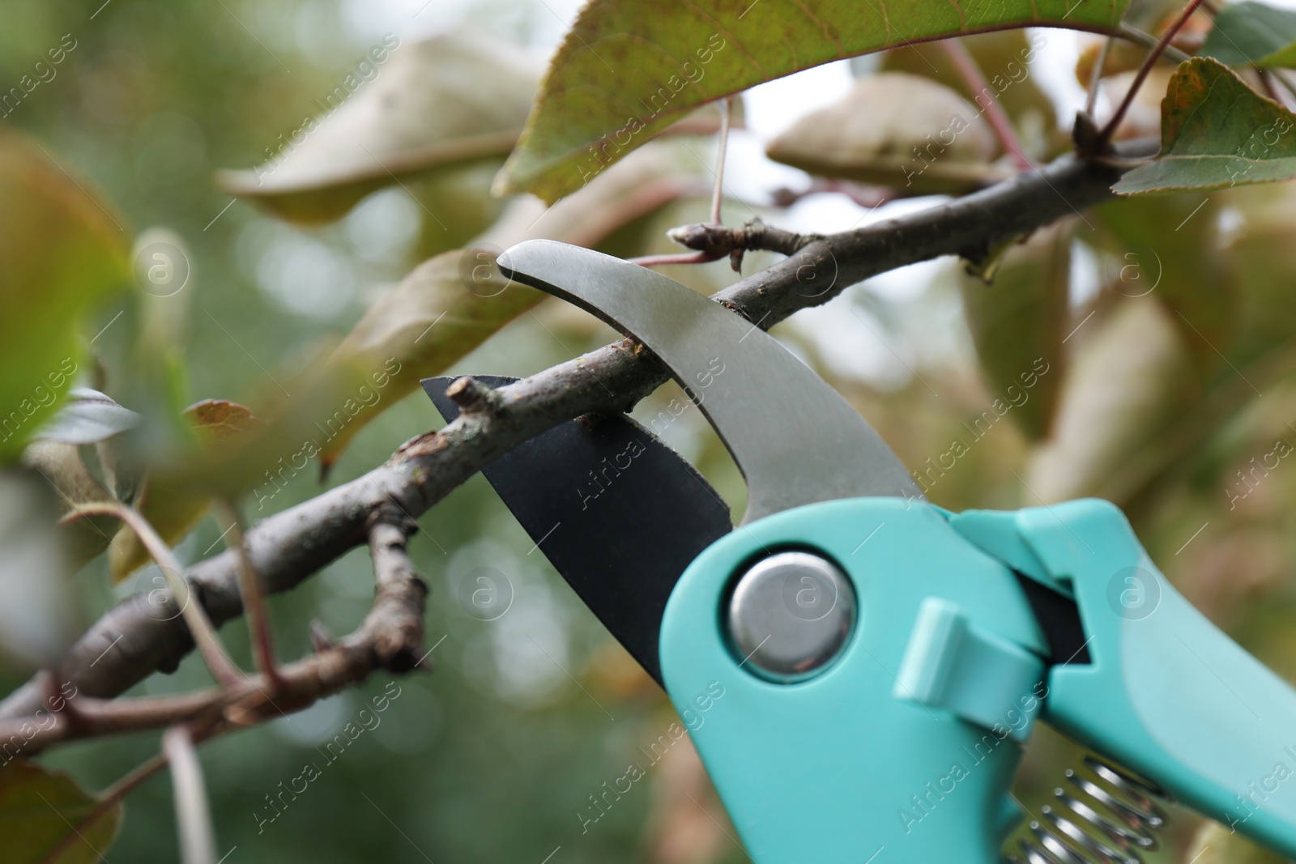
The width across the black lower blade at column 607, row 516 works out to 1.6 centimetres.
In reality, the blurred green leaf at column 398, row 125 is 2.7 centimetres wide.
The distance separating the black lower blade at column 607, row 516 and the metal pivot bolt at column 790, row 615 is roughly 2.1 centimetres.
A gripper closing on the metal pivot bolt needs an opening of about 1.2 centimetres.
